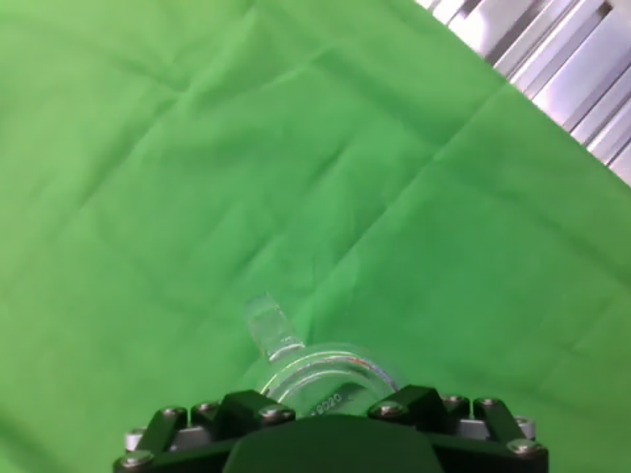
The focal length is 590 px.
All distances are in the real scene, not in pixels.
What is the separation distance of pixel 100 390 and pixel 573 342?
1.229 ft

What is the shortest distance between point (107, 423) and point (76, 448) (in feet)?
0.10

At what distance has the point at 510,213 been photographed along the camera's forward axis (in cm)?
45.2

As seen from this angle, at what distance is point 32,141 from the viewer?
0.47m

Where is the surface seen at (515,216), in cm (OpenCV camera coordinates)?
(15.5, -1.6, 45.2)

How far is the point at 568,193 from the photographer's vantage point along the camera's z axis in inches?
17.51

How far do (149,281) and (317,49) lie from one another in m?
0.22

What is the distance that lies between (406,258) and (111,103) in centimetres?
25.7

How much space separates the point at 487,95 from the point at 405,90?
0.06 metres

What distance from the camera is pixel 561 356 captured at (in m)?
0.46

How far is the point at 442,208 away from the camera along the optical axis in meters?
0.46

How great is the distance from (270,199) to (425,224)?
12.2cm

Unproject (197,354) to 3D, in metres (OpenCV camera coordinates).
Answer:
(-0.093, 0.093, 0.476)

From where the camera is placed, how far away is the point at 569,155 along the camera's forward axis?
0.44 m

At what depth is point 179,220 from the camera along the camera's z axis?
0.47 m

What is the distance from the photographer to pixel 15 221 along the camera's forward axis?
1.562 feet

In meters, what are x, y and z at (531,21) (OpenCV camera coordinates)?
(0.164, -0.163, 0.443)

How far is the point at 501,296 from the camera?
1.507 ft

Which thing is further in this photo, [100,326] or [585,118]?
[100,326]
